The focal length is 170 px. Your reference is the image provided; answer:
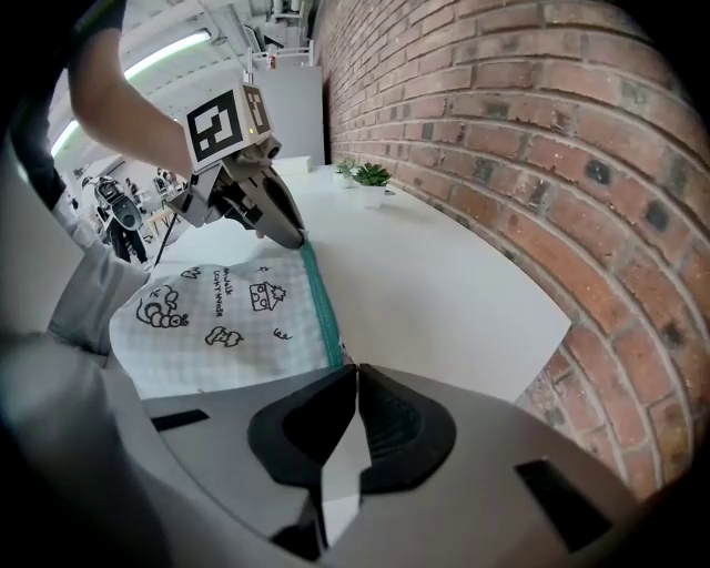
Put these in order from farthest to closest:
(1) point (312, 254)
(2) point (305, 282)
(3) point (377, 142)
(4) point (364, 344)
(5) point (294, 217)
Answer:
1. (3) point (377, 142)
2. (5) point (294, 217)
3. (1) point (312, 254)
4. (2) point (305, 282)
5. (4) point (364, 344)

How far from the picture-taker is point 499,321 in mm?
139

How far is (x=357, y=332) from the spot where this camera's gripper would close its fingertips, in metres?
0.031

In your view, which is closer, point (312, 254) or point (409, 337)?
point (409, 337)

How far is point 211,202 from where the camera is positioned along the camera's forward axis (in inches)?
5.20

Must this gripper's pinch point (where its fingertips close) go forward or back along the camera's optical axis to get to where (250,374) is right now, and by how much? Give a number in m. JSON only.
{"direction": "back", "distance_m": 0.019}

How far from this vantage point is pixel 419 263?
20.2cm

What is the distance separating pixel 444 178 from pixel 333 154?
50.27 inches

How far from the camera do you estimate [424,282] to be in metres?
0.177

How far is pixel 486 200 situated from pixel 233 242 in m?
0.444

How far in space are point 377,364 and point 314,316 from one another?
5.9 centimetres

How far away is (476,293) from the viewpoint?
0.167 m

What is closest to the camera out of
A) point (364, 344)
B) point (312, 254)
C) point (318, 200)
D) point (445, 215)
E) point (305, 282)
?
point (364, 344)

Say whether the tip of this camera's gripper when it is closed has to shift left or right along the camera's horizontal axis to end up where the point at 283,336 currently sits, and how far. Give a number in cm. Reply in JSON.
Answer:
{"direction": "left", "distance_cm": 4.9}

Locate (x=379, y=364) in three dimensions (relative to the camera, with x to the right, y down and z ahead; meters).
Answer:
(0.016, 0.058, 0.114)

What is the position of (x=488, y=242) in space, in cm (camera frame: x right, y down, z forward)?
(23.7, -7.6, 25.2)

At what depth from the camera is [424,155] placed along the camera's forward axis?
33.6cm

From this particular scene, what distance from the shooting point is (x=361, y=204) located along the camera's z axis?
350 mm

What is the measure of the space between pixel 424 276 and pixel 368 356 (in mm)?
113

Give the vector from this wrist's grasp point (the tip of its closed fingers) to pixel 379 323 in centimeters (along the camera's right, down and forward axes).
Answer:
(2.6, -1.9, 3.3)

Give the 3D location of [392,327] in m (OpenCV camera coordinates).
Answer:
(0.029, 0.037, 0.136)

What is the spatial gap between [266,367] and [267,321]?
1.52 inches

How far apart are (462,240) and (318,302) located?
25.8cm

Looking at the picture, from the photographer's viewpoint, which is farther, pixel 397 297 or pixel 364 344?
pixel 397 297

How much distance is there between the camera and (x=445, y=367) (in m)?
0.110

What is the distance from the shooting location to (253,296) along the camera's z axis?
125 mm

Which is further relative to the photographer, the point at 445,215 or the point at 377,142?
the point at 377,142
